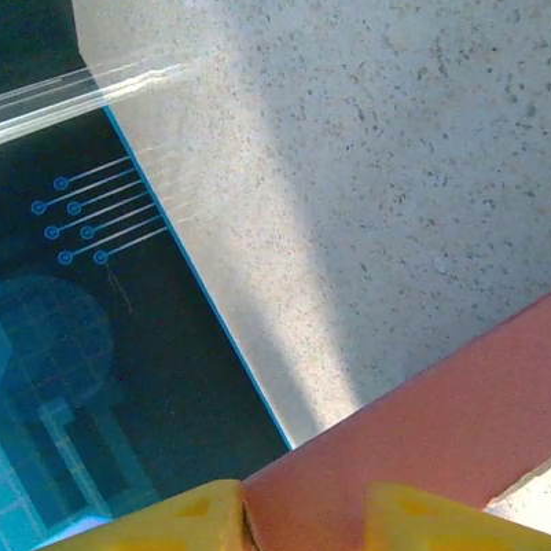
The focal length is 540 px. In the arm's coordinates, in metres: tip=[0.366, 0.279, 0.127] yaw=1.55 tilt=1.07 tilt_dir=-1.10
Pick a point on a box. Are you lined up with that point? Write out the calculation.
Box: pixel (502, 400)
Where the gripper would land if lowered straight down: (306, 508)
Gap right in the image ~ 0.001 m
Gap up in the image ~ -0.006 m, after correcting for the viewing angle (in raw pixels, the point is above the landing spot)
Image right, in the arm's axes = (cos(yaw), sin(yaw)) = (cos(1.55), sin(1.55)) = (0.021, 1.000)
Image up, in the arm's axes = (-sin(yaw), cos(yaw)) = (-1.000, 0.021)
Move = gap right * image right + gap up * image up = 0.001 * (0.021, 1.000) + (-0.006) * (-1.000, 0.021) = (0.006, 0.001) m
Goal = tip + move = (0.366, 0.279) + (0.006, 0.001) = (0.372, 0.280) m
Length of the move = sqrt(0.006**2 + 0.001**2) = 0.006 m
Lined up (within 0.02 m)? 0.006 < 0.02, so yes
